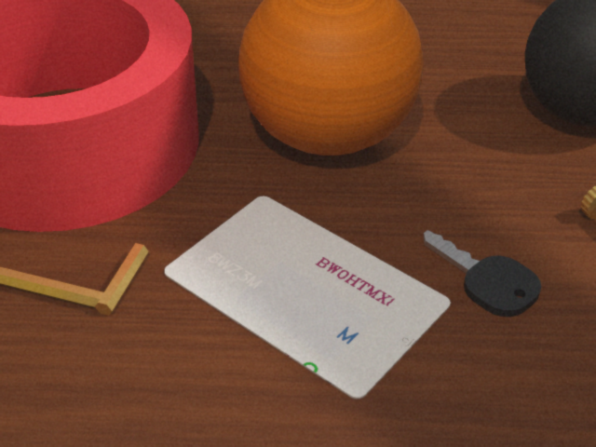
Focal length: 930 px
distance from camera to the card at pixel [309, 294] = 12.4 inches
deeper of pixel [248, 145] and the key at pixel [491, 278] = pixel [248, 145]
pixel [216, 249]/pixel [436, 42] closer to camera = pixel [216, 249]
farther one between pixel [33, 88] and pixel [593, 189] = pixel [33, 88]
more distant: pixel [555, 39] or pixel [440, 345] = pixel [555, 39]
